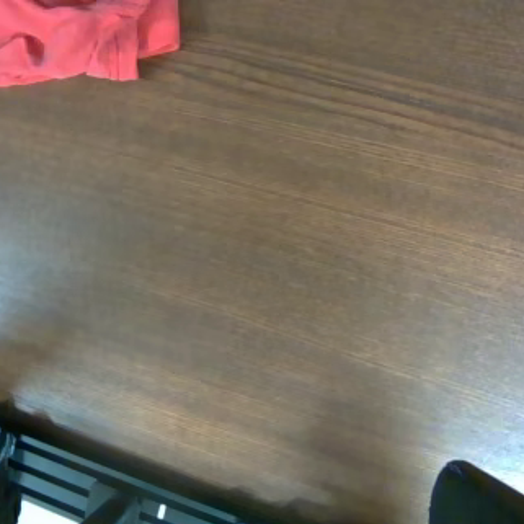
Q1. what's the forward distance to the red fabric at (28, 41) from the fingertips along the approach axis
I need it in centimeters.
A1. Around 40.5 cm forward.

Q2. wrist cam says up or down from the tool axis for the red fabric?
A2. Up.

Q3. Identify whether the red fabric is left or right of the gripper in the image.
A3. The answer is left.

